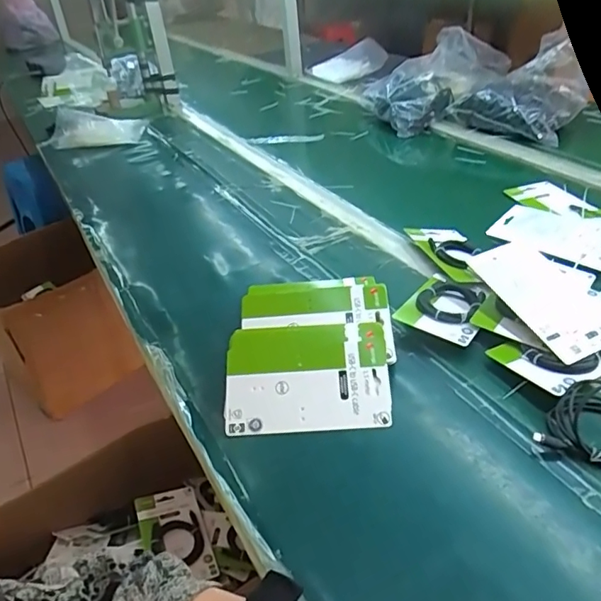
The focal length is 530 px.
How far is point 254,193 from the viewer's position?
111.8cm

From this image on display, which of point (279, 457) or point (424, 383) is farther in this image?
point (424, 383)

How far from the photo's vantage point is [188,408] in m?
0.612

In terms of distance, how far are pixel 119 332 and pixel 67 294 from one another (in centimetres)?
18.6

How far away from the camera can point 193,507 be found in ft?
2.945

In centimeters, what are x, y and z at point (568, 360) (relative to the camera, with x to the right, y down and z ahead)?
(30.0, 6.7, 58.8)

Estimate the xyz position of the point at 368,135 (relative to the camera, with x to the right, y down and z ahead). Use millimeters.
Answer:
(179, -432, 1374)

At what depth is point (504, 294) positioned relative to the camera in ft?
2.305

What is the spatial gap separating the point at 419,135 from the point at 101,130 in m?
0.869

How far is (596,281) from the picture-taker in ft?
2.423

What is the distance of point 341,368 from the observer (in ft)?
1.963

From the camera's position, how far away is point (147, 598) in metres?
0.285

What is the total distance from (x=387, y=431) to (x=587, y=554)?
0.203m

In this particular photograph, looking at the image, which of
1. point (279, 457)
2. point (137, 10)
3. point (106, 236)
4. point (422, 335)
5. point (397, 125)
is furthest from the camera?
point (137, 10)

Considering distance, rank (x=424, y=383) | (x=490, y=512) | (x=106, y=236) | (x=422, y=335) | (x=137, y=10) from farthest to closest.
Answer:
(x=137, y=10)
(x=106, y=236)
(x=422, y=335)
(x=424, y=383)
(x=490, y=512)

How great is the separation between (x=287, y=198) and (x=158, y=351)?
49.5cm

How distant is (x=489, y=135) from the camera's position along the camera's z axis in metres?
1.259

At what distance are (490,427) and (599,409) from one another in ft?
0.385

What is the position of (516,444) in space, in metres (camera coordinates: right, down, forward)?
(0.221, 0.147, 0.539)

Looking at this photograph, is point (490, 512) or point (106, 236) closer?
point (490, 512)

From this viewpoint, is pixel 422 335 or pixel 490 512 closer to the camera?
pixel 490 512

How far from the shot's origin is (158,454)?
3.265ft

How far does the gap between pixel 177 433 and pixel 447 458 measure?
59.7 cm
